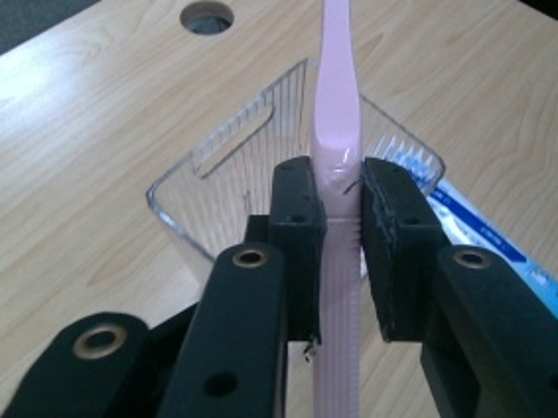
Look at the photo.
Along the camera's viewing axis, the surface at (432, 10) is 16.3 in out.
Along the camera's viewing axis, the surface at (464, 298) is 2.5 in out.
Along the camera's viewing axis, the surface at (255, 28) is 15.3 in out.
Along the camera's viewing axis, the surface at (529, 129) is 13.7 in out.
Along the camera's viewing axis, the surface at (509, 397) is 2.0 in out.
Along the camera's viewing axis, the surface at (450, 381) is 2.9 in out.
